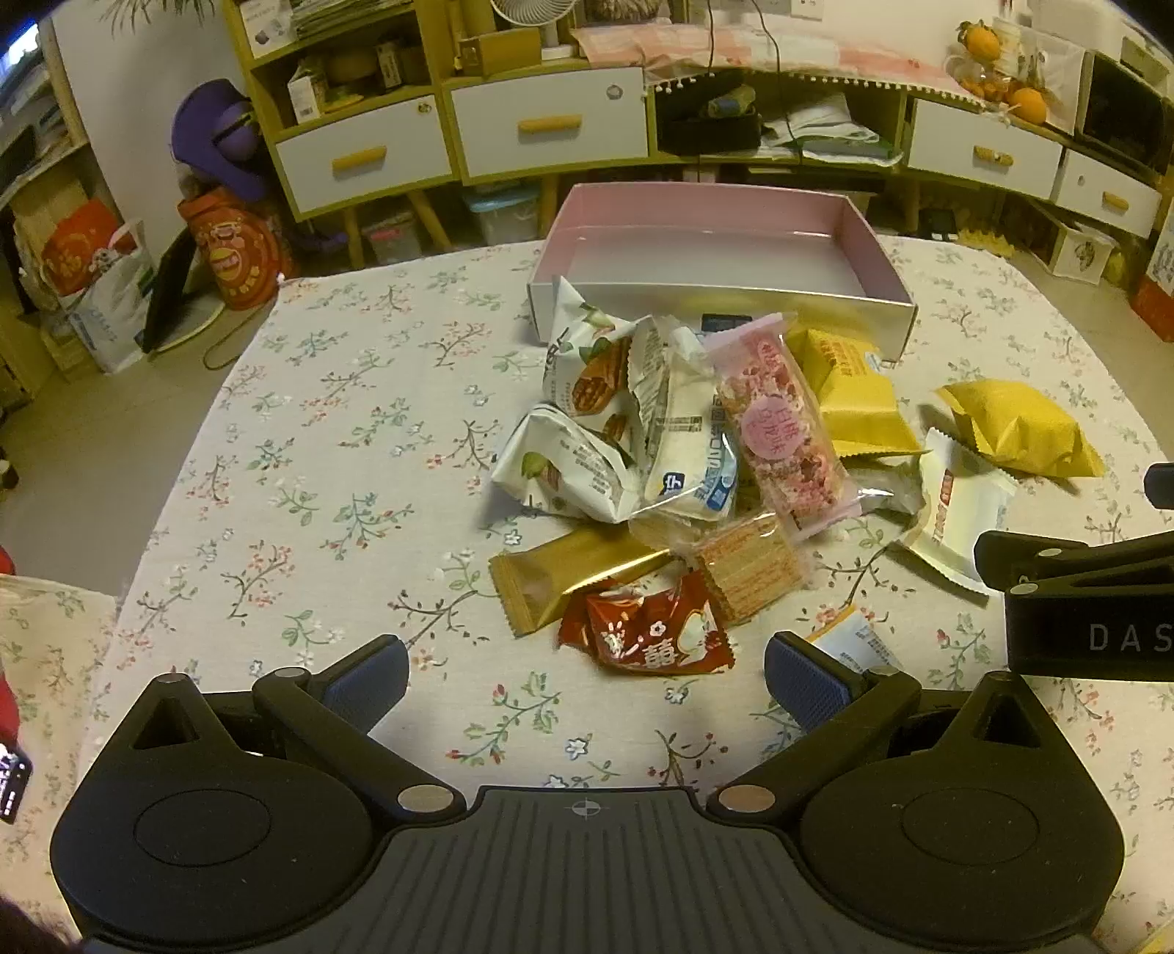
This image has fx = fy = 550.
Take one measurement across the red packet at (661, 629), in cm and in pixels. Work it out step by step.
Actual size ≈ 5.9 cm
Opposite edges: (582, 648), (718, 617)
Size in the image = √((718 − 582)² + (648 − 617)²) = 139 px
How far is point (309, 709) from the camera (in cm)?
8.2
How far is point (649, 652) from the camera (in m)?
0.202
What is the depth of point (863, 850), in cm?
4.6
